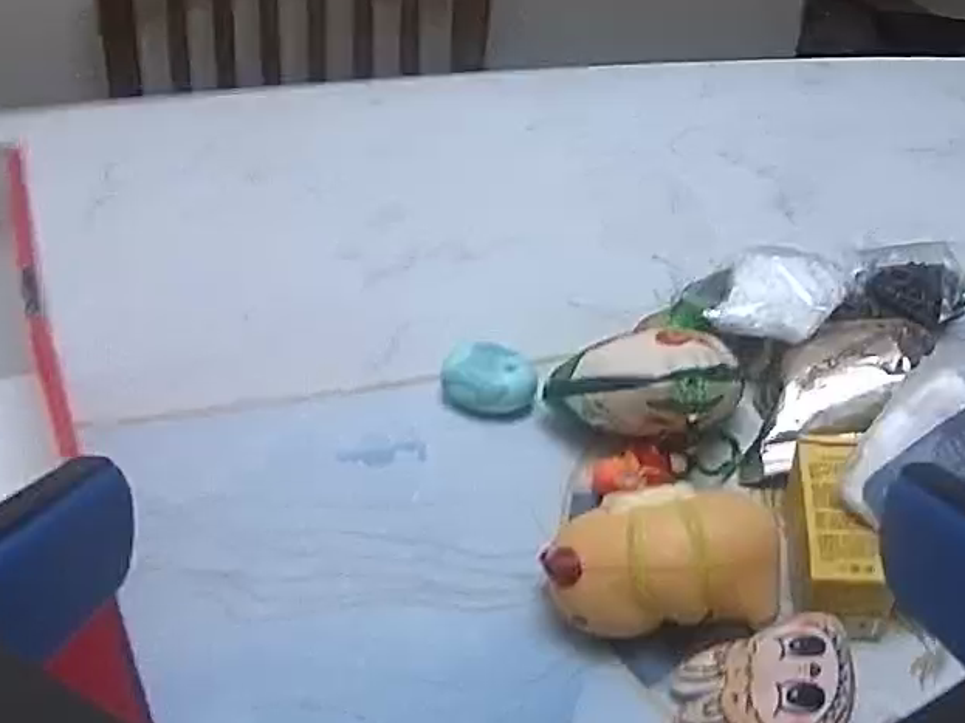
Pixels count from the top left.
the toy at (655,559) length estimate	7.5 cm
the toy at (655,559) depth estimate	34.3 cm
